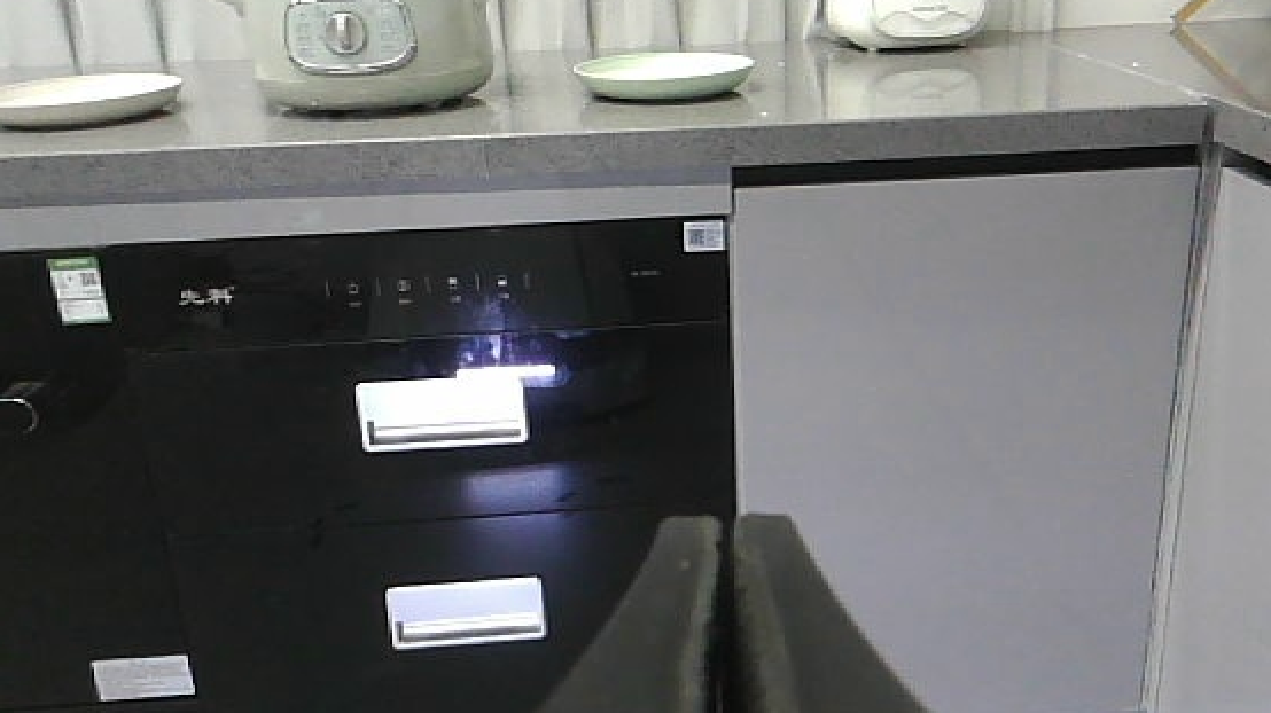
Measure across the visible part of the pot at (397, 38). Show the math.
Physical size ≈ 24.3 cm
Opposite edges: (248, 43), (489, 35)
Size in the image = √((489 - 248)² + (43 - 35)²) = 241 px
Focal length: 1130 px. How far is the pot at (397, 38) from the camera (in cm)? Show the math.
Distance = focal length × physical size / size in the image = 1130 × 24.3 / 241 = 113.9 cm
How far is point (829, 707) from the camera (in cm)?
7.8
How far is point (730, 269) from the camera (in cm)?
110.3
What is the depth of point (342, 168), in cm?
103.0
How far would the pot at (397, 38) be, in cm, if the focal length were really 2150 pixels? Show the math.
Distance = focal length × physical size / size in the image = 2150 × 24.3 / 241 = 216.8 cm
